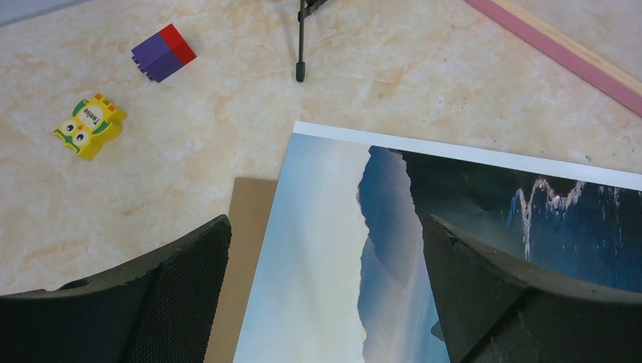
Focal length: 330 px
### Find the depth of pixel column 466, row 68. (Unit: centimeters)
I'd estimate 37.0 centimetres.

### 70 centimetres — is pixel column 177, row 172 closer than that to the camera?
Yes.

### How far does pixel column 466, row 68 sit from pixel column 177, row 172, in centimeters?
34.8 centimetres

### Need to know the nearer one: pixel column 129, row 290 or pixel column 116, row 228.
The closer one is pixel column 129, row 290.

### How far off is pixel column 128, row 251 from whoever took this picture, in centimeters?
It's 34.6 centimetres away.

